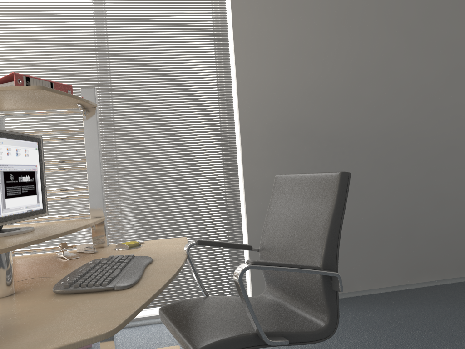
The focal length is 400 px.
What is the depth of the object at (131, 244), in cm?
211.0
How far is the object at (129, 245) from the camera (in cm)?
202.8
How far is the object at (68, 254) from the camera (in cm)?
189.0
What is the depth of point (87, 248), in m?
1.965
